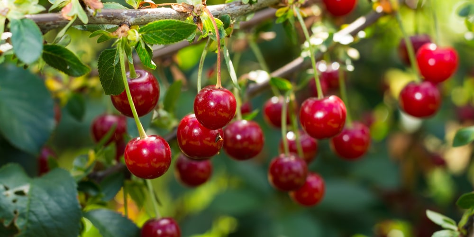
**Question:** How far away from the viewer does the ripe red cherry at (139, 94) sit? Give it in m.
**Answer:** 0.321 m

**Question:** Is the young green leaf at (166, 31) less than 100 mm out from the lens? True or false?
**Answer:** False

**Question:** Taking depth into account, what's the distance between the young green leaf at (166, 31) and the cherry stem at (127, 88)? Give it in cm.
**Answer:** 2.7 cm

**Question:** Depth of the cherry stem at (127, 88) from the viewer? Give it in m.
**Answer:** 0.300 m

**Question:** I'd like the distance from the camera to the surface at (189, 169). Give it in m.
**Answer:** 0.416 m

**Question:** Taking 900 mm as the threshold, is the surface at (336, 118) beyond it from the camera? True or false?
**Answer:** False

